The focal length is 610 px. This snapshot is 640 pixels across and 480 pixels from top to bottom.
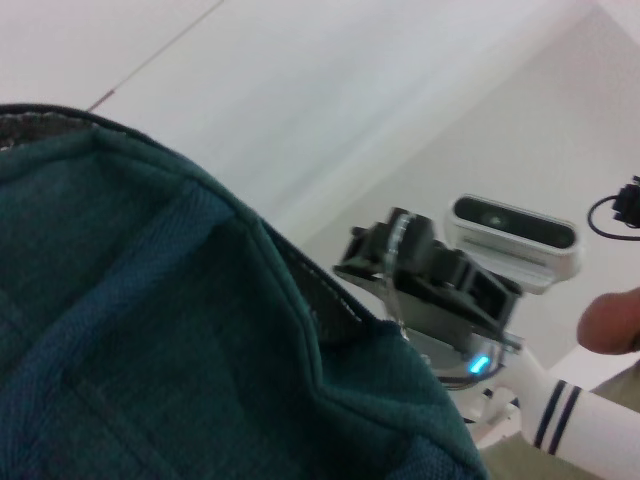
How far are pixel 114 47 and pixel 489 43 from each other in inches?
34.95

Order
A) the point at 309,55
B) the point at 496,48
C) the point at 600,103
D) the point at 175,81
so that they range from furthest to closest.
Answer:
the point at 600,103 > the point at 496,48 > the point at 309,55 > the point at 175,81

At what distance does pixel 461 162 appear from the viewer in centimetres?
161.3

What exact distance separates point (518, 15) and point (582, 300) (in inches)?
30.77

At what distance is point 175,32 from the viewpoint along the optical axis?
0.55 meters

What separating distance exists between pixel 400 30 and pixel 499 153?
83.7cm

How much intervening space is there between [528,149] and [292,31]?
1.10 m

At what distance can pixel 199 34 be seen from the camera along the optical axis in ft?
1.88

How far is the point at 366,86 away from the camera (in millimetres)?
954

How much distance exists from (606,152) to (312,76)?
110.7 centimetres

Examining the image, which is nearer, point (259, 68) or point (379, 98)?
point (259, 68)

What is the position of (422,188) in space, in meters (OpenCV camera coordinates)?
(0.289, -0.144, 1.614)

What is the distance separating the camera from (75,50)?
19.21 inches

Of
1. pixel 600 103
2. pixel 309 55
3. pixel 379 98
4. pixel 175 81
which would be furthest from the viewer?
pixel 600 103

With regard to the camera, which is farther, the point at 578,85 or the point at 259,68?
the point at 578,85

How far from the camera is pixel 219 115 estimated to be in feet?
2.37

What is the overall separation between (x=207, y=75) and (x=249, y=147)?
0.22 m

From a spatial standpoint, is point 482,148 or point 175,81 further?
point 482,148

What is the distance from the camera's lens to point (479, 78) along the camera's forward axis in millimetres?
1385

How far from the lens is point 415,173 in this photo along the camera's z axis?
161.6cm

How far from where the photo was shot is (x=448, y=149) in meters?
1.61

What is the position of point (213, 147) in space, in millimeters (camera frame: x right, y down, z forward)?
(-128, -123, 782)

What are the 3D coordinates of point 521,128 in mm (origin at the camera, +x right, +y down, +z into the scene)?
(546, -301, 1613)
